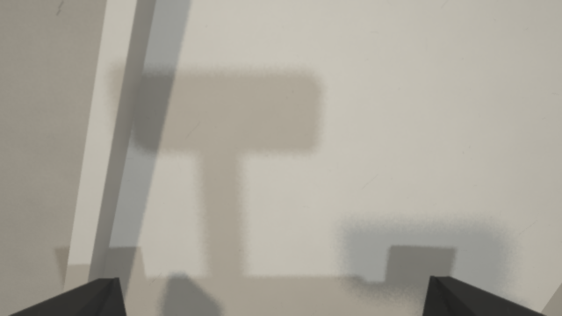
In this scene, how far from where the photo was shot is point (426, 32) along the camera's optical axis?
0.135 metres

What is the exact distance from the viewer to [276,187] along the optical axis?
0.155 meters

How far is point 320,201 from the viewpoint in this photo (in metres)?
0.158

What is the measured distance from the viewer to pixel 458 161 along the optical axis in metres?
0.152

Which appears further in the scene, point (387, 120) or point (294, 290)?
point (294, 290)

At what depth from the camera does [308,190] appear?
156 millimetres

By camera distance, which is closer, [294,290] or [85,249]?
[85,249]

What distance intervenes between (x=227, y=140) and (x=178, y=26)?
4.1 cm

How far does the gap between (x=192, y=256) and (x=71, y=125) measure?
68 millimetres

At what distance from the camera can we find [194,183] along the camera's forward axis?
6.07 inches

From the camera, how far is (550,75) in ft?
0.461

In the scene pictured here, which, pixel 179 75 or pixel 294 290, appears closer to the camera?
pixel 179 75

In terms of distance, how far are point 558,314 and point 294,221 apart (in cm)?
11.8

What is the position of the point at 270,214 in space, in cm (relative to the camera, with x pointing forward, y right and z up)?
(16.0, -0.4, -2.2)

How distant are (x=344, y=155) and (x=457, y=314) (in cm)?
6.3

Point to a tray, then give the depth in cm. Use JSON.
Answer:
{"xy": [322, 155], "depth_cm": 15.1}

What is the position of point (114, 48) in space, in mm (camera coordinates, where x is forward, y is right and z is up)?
(116, -47, 31)

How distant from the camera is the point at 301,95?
142mm
